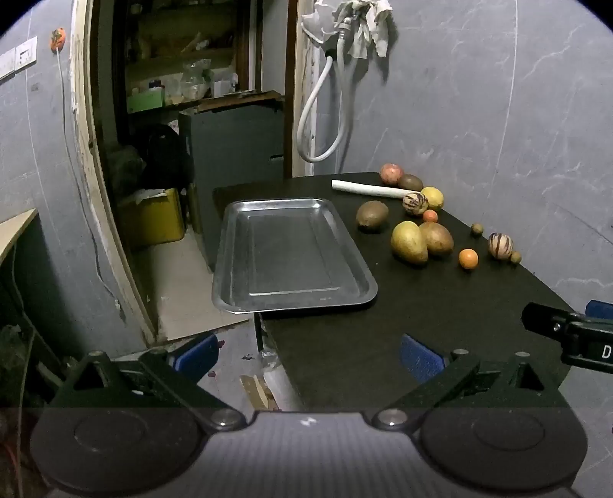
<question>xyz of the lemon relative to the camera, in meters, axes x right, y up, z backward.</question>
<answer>(0.262, 0.146, -0.559)</answer>
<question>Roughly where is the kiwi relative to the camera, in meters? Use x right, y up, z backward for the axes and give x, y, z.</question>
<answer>(0.104, 0.085, -0.474)</answer>
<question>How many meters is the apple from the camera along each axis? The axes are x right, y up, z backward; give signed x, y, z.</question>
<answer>(0.203, 0.233, -0.676)</answer>
